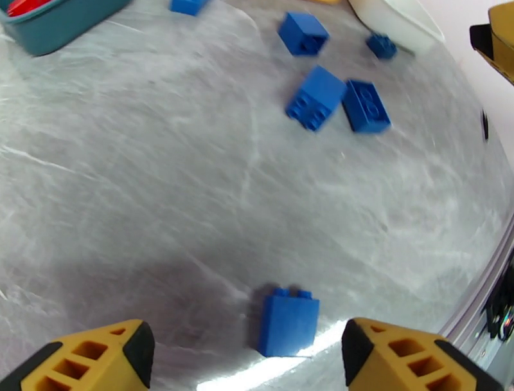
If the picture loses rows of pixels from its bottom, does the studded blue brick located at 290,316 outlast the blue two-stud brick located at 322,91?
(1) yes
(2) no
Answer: (2)
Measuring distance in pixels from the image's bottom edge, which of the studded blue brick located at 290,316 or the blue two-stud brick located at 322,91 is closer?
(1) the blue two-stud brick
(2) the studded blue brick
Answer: (2)
